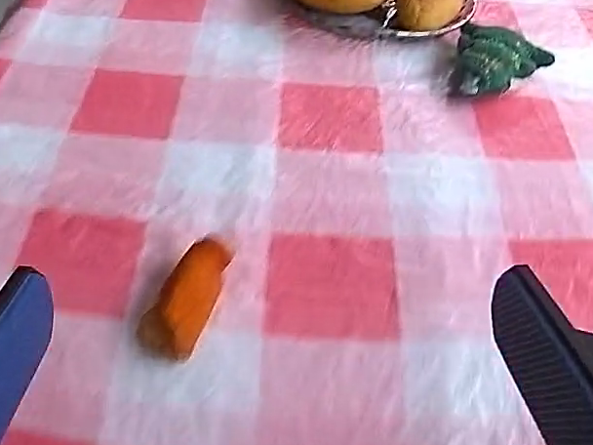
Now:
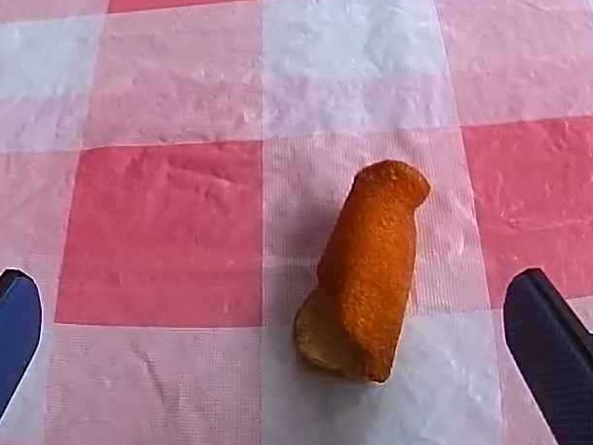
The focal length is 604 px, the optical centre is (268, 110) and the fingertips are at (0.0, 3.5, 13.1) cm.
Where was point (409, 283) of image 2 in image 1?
[211, 309]
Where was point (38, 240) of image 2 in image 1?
[0, 253]
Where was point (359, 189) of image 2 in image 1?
[190, 252]
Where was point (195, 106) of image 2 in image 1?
[112, 196]
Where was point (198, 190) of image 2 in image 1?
[103, 242]
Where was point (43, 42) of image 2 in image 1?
[24, 139]
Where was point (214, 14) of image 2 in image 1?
[135, 143]
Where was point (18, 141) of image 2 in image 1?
out of view
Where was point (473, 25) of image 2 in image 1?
[298, 174]
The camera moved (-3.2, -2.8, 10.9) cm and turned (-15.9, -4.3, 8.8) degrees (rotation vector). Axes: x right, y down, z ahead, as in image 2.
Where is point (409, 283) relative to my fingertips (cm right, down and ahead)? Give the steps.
Match in image 1: (211, 309)
Lens distortion: small
With the camera's turn undone = (211, 309) rotated by (15.9, 4.3, -8.8) degrees = (275, 137)
Disparity in y = 137 - 283 = -146 px
Pixels from centre = 137 - 110 = 27 px
Depth = (focal length · move down - pixels from centre · move ahead) / disparity = (604 · (-2.8) - 27 · 10.9) / (-146) = (-1691.2 - 294.3) / (-146) = -1985.5 / (-146) = 13.6 cm
Right of the camera ≈ 3.3 cm
Down from the camera ≈ 4.1 cm
Offset = (right, down, depth) - fingertips = (3.3, 4.1, 13.6) - (0.0, 3.5, 13.1) = (3.3, 0.6, 0.5) cm
Would closing now pinch that exact spot? maybe
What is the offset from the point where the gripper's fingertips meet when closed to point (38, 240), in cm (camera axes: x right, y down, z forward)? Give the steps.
Match in image 1: (0, 253)
Lens distortion: too large to triangulate
Depth by eye ≈ 16.4 cm
Right of the camera ≈ -6.7 cm
Down from the camera ≈ 3.8 cm
Offset = (right, down, depth) - fingertips = (-6.7, 3.8, 16.4) - (0.0, 3.5, 13.1) = (-6.7, 0.3, 3.3) cm
Would closing now pinch that exact spot? no
